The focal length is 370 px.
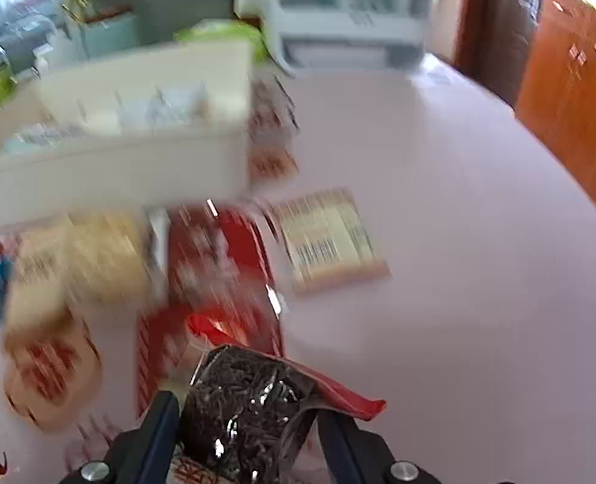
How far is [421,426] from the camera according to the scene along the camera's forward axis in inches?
7.75

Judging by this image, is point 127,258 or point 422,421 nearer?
point 422,421

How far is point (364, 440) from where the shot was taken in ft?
0.27

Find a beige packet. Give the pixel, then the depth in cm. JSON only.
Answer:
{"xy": [328, 242], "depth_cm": 27.4}

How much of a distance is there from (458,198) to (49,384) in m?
0.39

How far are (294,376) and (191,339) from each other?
0.373 feet

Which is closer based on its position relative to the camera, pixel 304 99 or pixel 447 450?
pixel 447 450

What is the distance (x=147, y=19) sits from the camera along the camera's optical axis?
0.60m

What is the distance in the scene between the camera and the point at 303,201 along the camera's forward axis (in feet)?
1.08

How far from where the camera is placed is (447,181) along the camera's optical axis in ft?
1.21

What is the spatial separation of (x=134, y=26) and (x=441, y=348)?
0.64 m

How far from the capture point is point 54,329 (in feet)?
0.72

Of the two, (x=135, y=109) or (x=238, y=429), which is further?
(x=135, y=109)

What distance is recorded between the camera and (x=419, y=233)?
0.31 m

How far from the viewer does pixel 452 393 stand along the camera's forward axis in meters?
0.21

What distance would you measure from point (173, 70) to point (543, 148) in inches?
21.09

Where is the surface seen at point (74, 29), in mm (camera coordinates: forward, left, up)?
(550, 412, 448)

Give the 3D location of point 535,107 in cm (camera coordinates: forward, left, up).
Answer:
(173.1, -138.1, 82.7)
